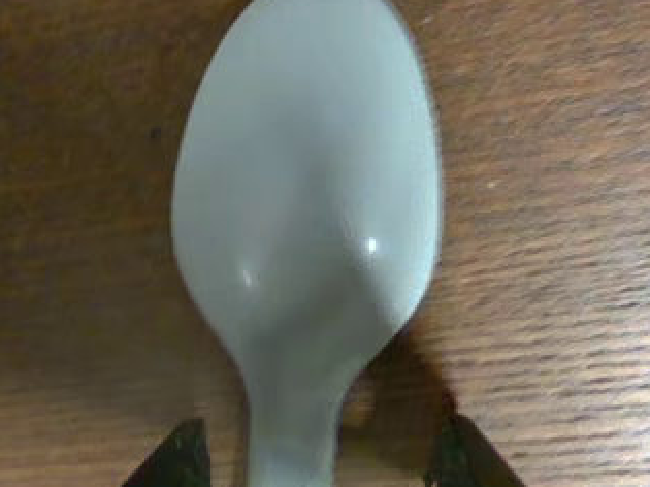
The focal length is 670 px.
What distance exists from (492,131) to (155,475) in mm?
59

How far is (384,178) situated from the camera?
0.09m

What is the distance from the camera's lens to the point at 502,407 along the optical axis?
0.10 m

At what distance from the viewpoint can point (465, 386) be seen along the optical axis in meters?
0.10

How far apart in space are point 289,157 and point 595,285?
0.04 meters

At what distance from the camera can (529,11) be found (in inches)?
3.28

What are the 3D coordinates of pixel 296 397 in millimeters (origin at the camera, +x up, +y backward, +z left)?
(-22, -99, 4)

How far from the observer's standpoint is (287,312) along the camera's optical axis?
0.309ft

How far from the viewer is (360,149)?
0.279 feet

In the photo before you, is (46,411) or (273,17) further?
(46,411)

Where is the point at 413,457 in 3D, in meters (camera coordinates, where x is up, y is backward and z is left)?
(-0.032, -0.104, -0.013)

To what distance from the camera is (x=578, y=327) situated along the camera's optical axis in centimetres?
9.5

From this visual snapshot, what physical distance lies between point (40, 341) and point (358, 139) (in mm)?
62

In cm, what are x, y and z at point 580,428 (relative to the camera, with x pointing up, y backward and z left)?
(-2.7, -9.9, -3.7)

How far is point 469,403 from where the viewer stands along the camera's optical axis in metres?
0.10

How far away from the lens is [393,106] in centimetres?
8.4

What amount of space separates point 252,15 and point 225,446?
66 mm

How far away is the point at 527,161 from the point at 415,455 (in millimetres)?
47
